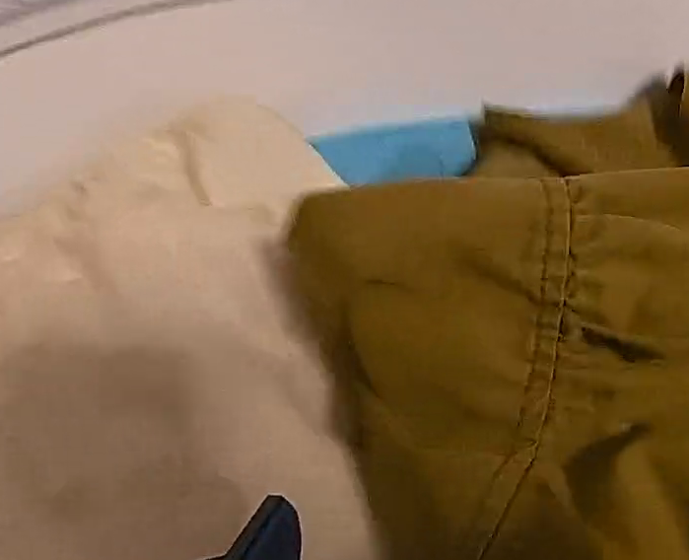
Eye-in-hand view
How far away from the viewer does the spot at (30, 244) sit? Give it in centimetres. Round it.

24 centimetres

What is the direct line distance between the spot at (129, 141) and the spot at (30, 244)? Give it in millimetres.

71 millimetres

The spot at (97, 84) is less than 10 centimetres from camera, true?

No

